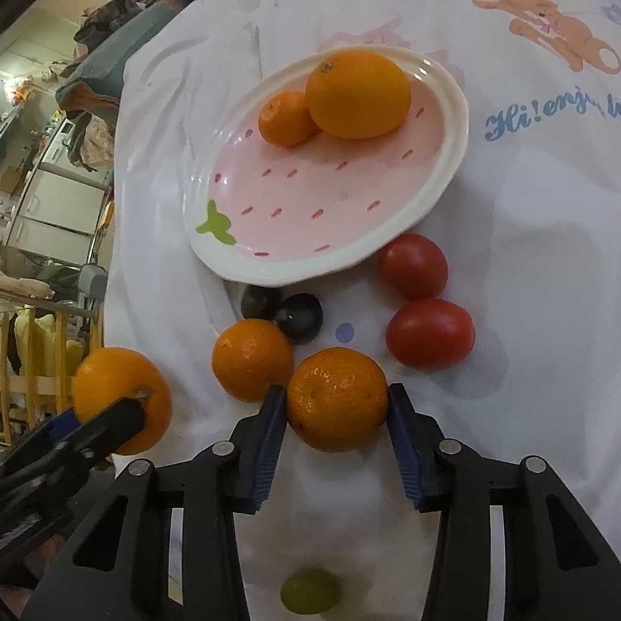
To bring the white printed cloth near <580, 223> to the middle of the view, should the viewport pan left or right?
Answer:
right
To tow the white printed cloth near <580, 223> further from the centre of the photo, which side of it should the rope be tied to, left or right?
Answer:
right
